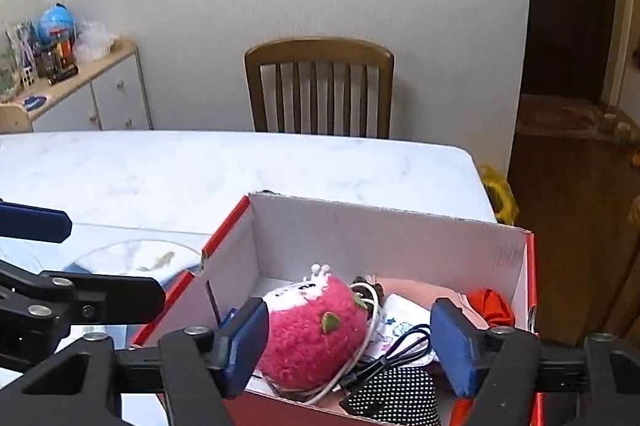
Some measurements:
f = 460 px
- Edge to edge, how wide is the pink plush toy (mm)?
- The true width of the pink plush toy is 97 millimetres.
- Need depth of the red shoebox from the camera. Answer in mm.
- The distance between the camera and the red shoebox comes out to 483 millimetres.
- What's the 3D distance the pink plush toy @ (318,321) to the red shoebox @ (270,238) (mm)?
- The red shoebox @ (270,238) lies at a distance from the pink plush toy @ (318,321) of about 174 millimetres.
